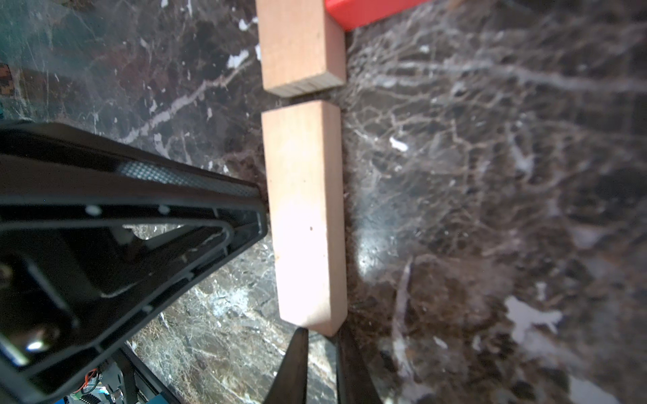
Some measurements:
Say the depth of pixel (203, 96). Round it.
The estimated depth of pixel (203, 96) from the camera is 11 cm.

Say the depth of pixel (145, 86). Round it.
The estimated depth of pixel (145, 86) from the camera is 14 cm.

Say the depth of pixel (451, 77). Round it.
The estimated depth of pixel (451, 77) from the camera is 6 cm.

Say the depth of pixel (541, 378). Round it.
The estimated depth of pixel (541, 378) from the camera is 6 cm.

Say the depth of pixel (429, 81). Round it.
The estimated depth of pixel (429, 81) from the camera is 7 cm.

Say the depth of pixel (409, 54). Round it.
The estimated depth of pixel (409, 54) from the camera is 7 cm.

